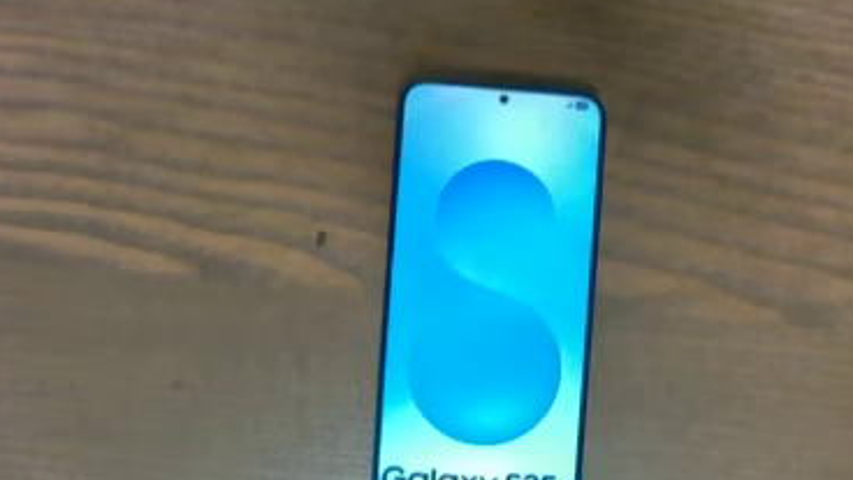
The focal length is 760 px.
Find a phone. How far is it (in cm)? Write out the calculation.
Position in the image: (494, 233)
Opposite edges: (385, 294), (593, 309)
Span in pixels = √((593 - 385)² + (309 - 294)²) = 209 px
Real span ≈ 7.5 cm
Depth = focal length × real span / span in pixels = 760 × 7.5 / 209 = 27.3 cm
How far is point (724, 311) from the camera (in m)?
0.288
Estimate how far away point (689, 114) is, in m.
0.286
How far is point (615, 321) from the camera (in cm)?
28.5
